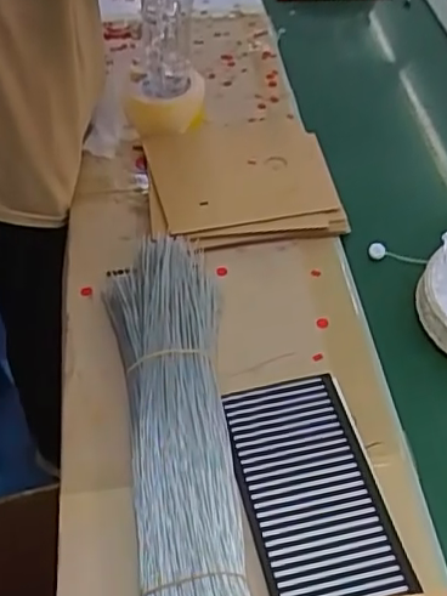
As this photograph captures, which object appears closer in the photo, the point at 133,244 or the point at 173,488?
the point at 173,488

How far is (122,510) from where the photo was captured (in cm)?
65.3

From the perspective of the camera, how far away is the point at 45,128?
0.827m

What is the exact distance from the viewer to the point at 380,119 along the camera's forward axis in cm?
122.8

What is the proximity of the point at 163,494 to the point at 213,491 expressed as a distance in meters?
0.043

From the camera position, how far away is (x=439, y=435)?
31.16 inches

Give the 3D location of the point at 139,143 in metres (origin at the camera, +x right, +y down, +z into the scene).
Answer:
(-0.118, -0.212, 1.010)

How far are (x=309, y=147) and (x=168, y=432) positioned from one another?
1.680ft

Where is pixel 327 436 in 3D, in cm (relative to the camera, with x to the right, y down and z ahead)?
(10.6, 14.3, 71.1)

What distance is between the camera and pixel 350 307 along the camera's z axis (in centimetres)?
79.8

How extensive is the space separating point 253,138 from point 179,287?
33.1 cm

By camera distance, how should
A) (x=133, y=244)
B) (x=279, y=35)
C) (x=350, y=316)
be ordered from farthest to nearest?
(x=279, y=35)
(x=133, y=244)
(x=350, y=316)

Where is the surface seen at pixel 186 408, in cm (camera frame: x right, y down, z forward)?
(-3.5, 10.5, 65.4)

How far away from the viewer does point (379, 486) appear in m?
0.673

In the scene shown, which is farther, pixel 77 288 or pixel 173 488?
pixel 77 288

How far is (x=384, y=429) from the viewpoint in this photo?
0.687m

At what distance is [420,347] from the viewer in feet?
2.618

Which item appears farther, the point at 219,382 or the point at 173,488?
the point at 219,382

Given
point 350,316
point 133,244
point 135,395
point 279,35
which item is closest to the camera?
point 135,395

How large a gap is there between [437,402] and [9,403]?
1133 mm

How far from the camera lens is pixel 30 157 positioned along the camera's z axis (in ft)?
2.747

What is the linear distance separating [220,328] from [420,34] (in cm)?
76.4

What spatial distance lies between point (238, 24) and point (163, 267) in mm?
608
